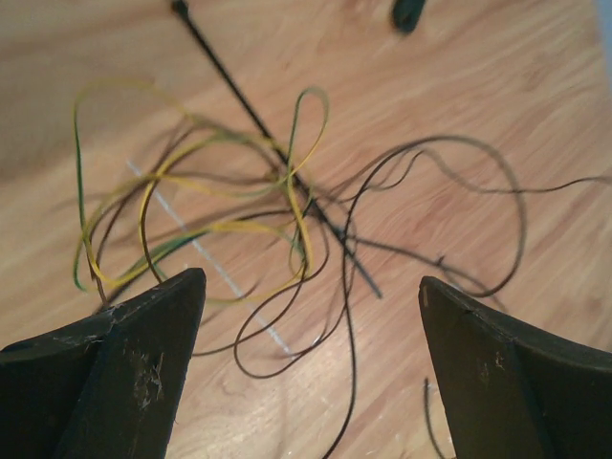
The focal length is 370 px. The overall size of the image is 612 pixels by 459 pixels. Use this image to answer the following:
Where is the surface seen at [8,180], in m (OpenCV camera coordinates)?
(-0.148, -0.026, 0.180)

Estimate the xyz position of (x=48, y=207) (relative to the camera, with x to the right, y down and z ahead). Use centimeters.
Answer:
(-13.5, -1.3, 18.9)

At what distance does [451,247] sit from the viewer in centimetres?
34.5

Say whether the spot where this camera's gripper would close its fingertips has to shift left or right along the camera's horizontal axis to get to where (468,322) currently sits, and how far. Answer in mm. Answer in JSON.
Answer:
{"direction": "right", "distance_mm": 43}

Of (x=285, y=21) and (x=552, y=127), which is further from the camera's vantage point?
(x=552, y=127)

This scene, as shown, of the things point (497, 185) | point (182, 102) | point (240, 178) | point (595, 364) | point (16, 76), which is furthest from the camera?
point (497, 185)

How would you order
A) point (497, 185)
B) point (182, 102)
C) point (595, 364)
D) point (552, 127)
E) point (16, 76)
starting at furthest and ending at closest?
point (552, 127), point (497, 185), point (182, 102), point (16, 76), point (595, 364)

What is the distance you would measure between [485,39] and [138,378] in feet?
1.322

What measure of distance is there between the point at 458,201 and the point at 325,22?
193 mm

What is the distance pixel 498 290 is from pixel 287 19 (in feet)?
1.058

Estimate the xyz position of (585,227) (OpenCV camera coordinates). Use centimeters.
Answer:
(35.2, -0.7, 47.4)

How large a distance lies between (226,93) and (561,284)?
1.462ft

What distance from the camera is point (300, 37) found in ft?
0.841

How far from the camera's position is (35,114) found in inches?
7.25

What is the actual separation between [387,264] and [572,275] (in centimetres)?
30.9

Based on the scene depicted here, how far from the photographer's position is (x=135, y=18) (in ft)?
0.670

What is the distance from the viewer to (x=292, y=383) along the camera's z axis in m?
0.266

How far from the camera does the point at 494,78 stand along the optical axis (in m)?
0.366

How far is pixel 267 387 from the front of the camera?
0.842 feet

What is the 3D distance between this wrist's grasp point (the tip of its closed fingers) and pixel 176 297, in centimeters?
5.2

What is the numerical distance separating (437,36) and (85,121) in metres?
0.285

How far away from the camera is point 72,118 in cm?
19.2

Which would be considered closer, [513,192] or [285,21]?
[285,21]

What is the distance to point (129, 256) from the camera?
209 millimetres

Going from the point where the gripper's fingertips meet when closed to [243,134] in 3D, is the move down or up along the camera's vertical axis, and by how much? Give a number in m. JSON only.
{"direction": "up", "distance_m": 0.082}

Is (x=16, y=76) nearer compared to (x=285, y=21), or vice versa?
(x=16, y=76)

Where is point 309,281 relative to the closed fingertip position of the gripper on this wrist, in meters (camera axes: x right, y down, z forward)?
(-0.001, 0.017, 0.120)
